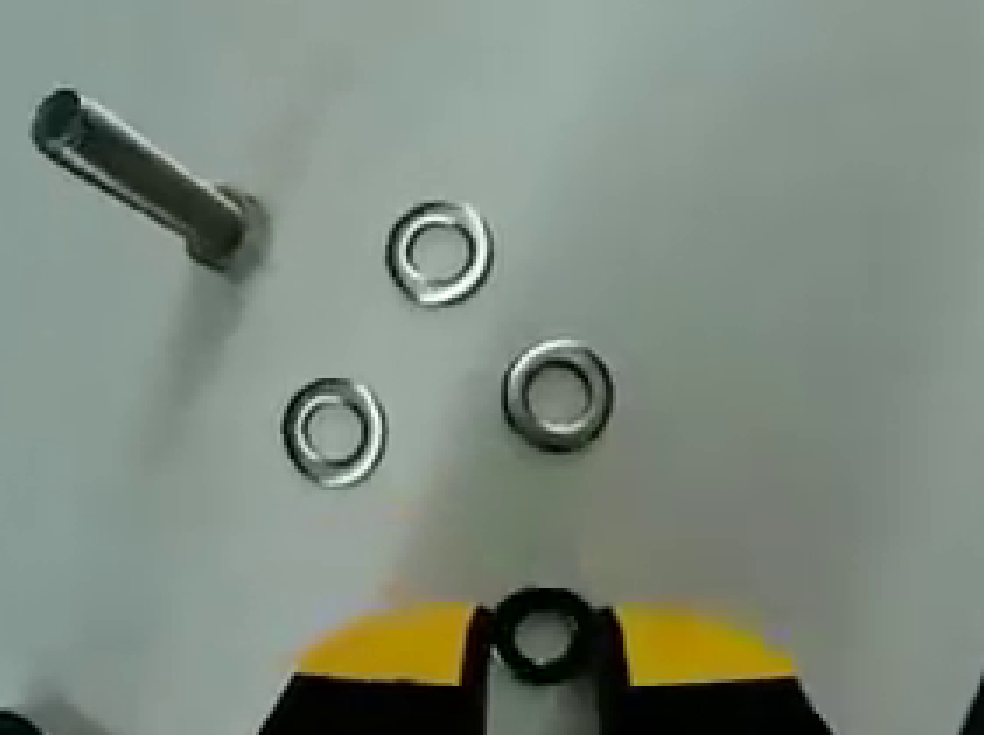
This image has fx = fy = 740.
**Question:** Would a ruler show the washer located at [558, 355] as wider than 8.6 mm? Answer yes or no.
**Answer:** Yes.

**Question:** Roughly how far is the short metal cylinder located at [75, 127] from the washer located at [558, 355] in the actual scene?
**Answer:** About 89 mm.

